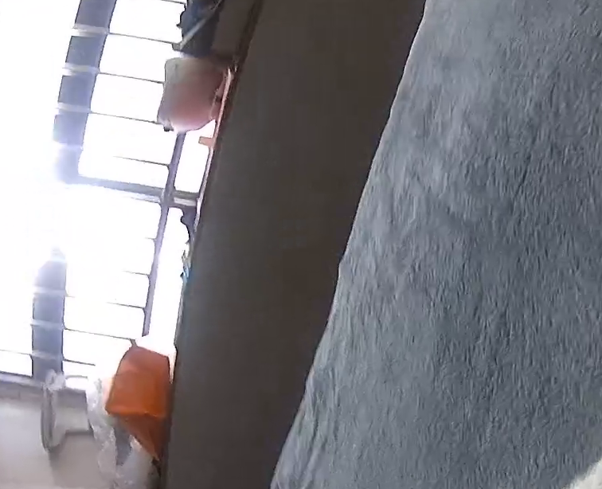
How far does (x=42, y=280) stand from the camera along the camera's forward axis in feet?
6.433

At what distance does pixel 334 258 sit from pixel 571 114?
3.322 feet

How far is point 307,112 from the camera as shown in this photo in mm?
1127

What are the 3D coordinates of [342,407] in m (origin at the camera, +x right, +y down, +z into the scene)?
(0.031, 0.128, 0.457)

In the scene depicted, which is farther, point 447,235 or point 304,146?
point 304,146

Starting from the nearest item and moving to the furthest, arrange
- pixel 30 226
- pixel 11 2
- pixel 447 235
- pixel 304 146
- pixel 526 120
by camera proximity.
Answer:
pixel 526 120, pixel 447 235, pixel 304 146, pixel 11 2, pixel 30 226

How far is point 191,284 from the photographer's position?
1.252 m

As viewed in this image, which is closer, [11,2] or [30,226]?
[11,2]

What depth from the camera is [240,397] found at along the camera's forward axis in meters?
1.341

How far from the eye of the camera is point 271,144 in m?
1.151

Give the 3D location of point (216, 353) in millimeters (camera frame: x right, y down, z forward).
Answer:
(-191, 235, 1305)

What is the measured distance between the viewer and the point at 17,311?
199.4 centimetres

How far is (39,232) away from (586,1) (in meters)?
1.955

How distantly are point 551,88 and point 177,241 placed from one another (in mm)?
1724

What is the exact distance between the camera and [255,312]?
4.170 ft

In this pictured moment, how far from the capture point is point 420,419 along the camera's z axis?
12.10 inches

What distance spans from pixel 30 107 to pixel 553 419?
74.60 inches

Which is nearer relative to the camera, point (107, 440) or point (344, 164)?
point (344, 164)

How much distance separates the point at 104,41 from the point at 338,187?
0.999 metres

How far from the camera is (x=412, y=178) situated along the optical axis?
40.0 cm

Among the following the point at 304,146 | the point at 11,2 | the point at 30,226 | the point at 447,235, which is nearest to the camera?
the point at 447,235

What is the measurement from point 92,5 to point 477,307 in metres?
1.734

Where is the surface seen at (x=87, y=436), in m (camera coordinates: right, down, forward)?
(-0.799, 0.643, 1.977)
